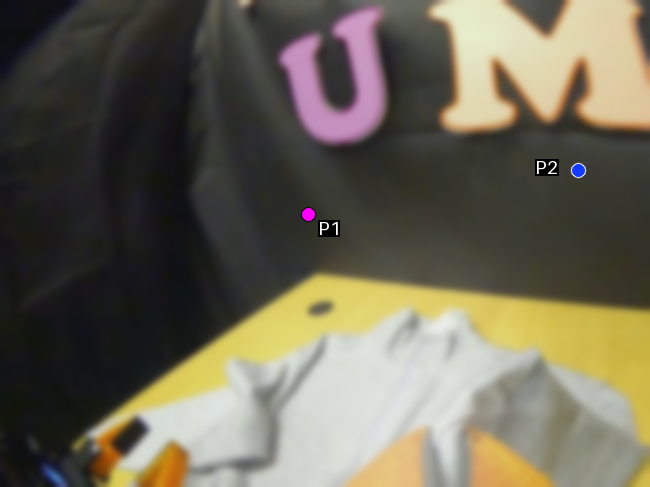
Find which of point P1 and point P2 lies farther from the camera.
Point P1.

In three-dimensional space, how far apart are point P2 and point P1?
About 0.620 m.

